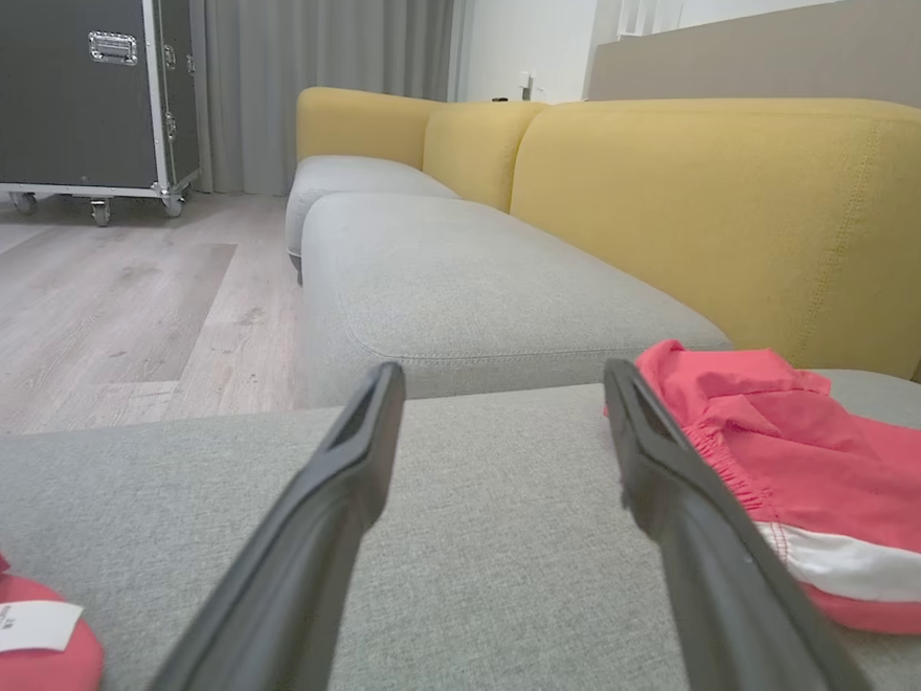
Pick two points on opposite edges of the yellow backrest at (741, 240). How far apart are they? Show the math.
Real span: about 39.2 cm
Edges: (732, 338), (756, 100)
Apparent span = sqrt((756 - 732)^2 + (338 - 100)^2) = 239 px
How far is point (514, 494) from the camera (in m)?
0.277
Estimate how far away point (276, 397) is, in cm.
104.8
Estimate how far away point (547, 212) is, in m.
1.393
